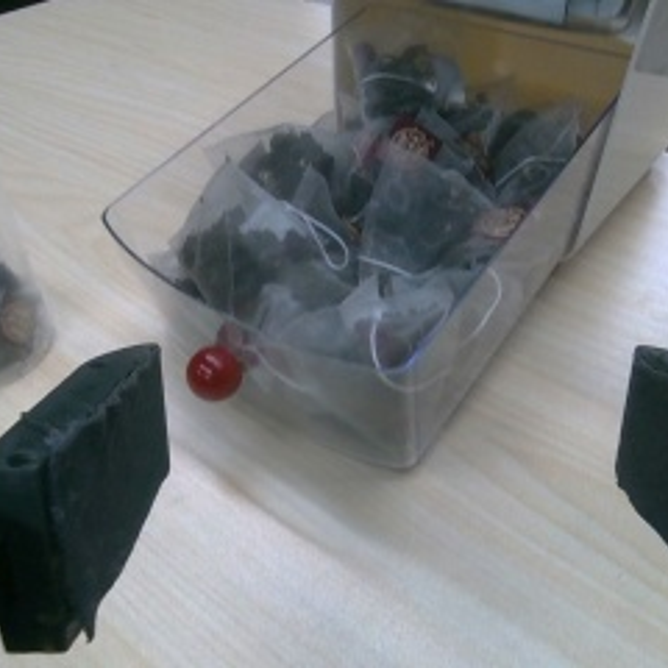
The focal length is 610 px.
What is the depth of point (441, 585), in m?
0.173
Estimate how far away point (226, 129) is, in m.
0.226
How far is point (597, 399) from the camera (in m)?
0.219
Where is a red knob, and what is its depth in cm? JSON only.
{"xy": [215, 368], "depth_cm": 18.4}
